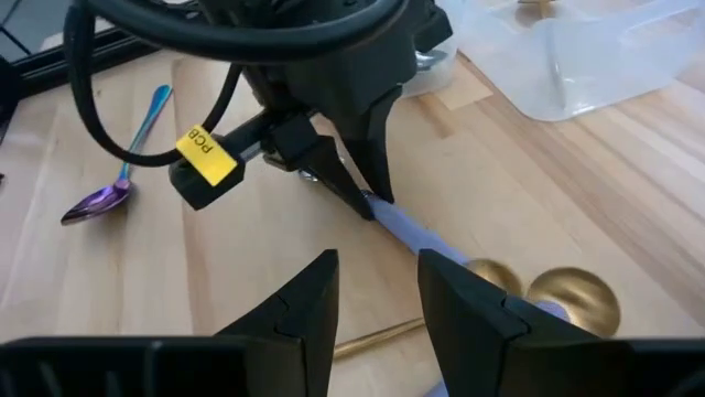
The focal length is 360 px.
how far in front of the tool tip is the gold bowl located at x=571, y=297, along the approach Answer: Roughly 57 millimetres
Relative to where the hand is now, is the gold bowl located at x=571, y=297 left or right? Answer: Right
